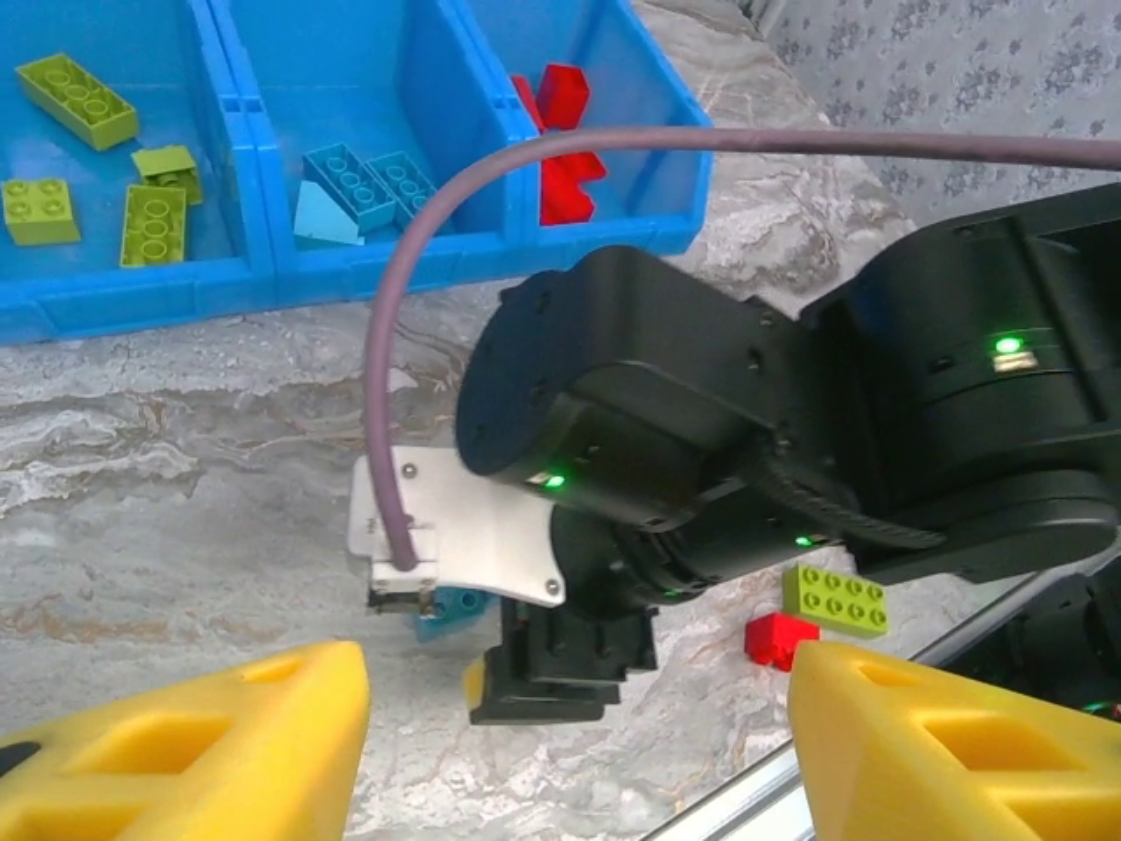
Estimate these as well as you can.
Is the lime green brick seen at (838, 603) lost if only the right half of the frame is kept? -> No.
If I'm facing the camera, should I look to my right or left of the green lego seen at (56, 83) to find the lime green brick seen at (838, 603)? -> Left.
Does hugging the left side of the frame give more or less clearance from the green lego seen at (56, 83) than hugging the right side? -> Less.
